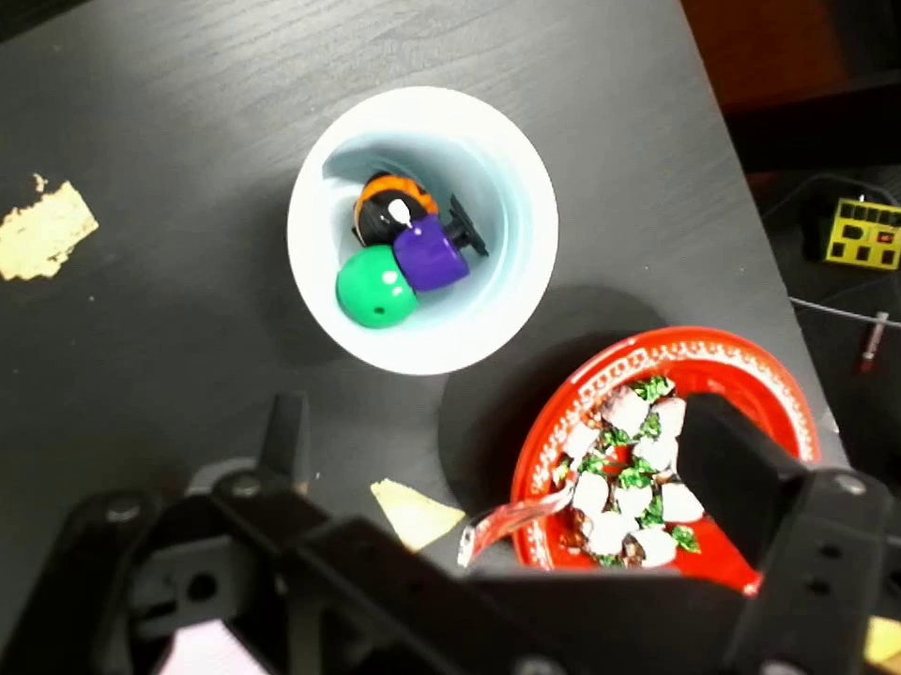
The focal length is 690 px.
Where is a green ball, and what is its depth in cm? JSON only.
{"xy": [374, 285], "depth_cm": 27.4}
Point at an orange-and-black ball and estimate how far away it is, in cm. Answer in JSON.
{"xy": [384, 217], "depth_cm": 28.0}
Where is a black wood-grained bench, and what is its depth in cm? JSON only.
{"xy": [207, 113], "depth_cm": 32.5}
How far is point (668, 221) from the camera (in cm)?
38.4
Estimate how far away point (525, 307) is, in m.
0.254
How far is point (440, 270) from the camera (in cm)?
27.4
